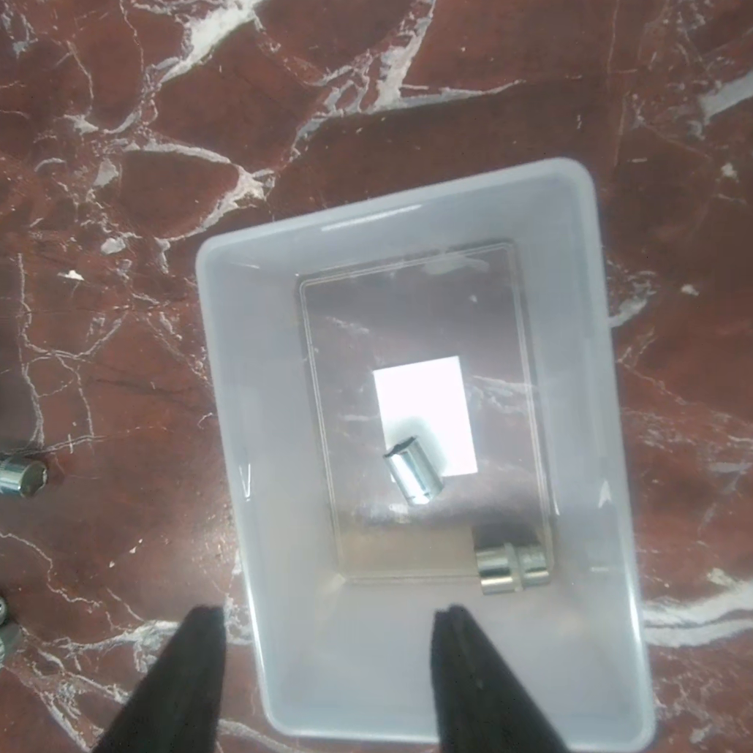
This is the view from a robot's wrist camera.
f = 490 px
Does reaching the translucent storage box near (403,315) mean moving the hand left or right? The answer is right.
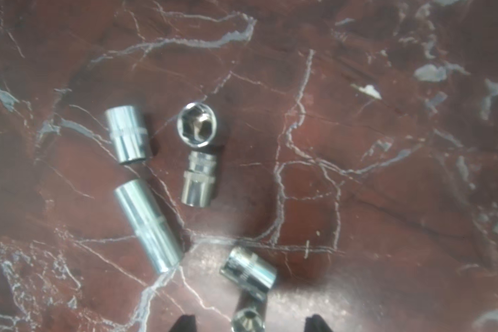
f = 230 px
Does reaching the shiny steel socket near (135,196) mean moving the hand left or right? The answer is left.
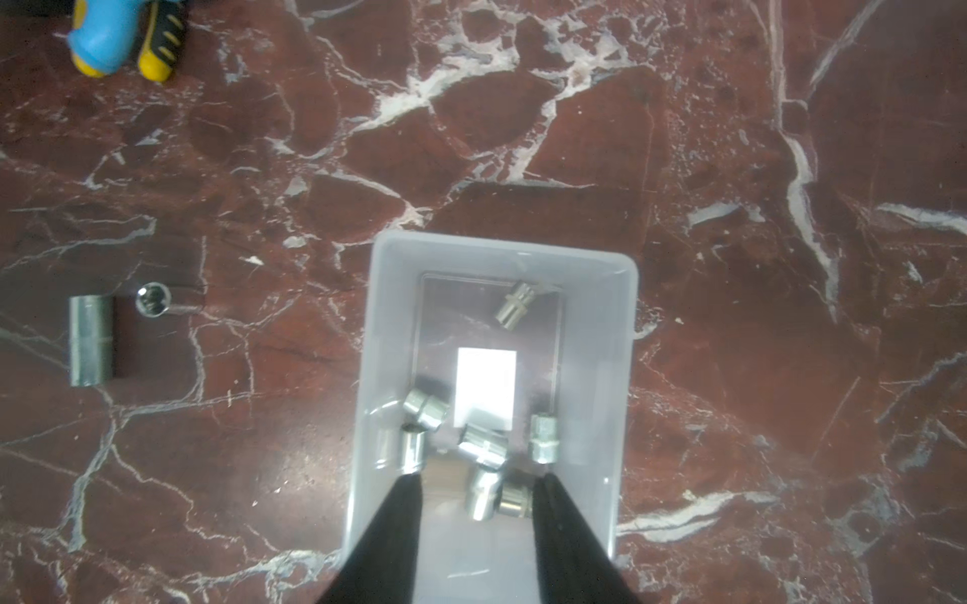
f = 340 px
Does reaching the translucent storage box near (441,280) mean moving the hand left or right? The answer is left.
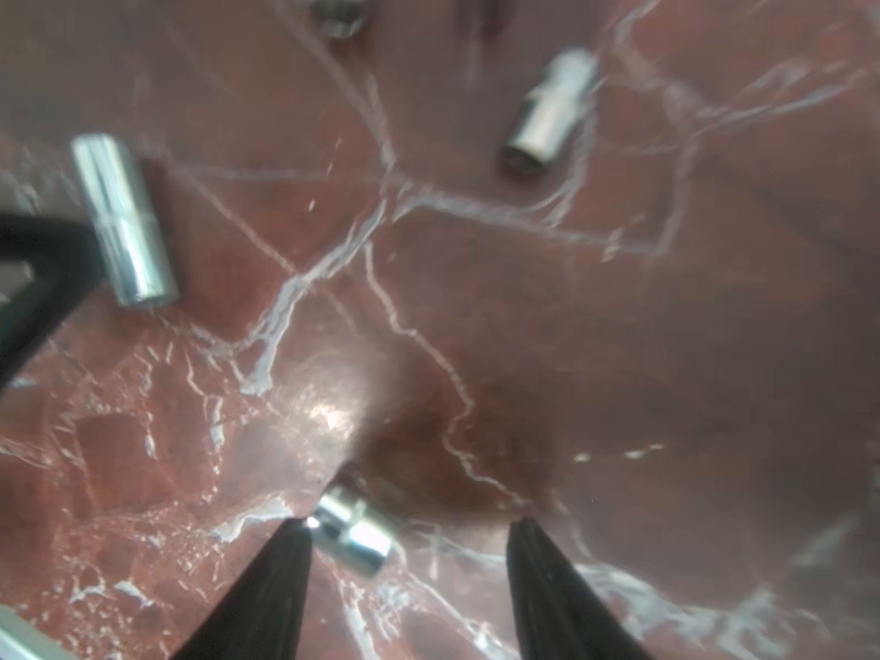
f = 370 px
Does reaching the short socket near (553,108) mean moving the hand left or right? The answer is right.
